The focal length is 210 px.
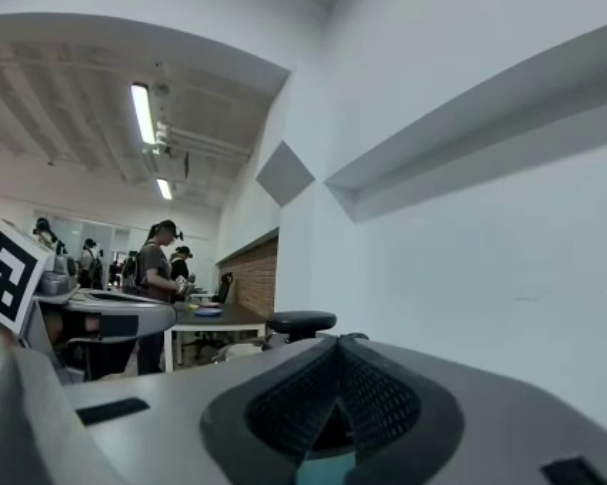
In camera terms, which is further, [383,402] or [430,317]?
[430,317]

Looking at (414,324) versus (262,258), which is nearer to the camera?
(414,324)

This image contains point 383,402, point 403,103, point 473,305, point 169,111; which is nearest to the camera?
point 383,402

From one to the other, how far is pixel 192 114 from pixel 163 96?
44.6 cm

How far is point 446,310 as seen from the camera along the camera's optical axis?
46.7cm

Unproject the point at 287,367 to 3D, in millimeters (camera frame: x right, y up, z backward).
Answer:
(-8, -53, -86)

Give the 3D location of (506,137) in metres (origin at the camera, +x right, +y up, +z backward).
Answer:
(0.477, 0.251, -0.340)

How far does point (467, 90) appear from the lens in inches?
11.74

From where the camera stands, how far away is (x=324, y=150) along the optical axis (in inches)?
32.28

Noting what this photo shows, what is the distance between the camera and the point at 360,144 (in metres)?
0.612

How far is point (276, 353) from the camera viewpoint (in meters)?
0.101

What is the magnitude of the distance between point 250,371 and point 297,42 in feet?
4.980

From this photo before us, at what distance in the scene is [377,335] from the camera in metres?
0.670

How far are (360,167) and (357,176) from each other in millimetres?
64

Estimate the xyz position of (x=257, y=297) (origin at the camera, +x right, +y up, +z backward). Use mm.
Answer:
(-438, -520, -2042)

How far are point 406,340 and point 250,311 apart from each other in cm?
178.7

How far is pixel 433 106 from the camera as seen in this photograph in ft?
1.230

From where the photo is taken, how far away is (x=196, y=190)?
15.138 feet

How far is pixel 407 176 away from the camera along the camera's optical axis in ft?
2.043

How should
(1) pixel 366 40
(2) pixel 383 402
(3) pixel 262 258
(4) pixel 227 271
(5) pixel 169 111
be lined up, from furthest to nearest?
(4) pixel 227 271, (5) pixel 169 111, (3) pixel 262 258, (1) pixel 366 40, (2) pixel 383 402

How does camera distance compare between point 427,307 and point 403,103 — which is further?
point 427,307

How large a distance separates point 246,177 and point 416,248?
8.573 ft

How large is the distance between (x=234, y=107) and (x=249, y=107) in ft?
0.585
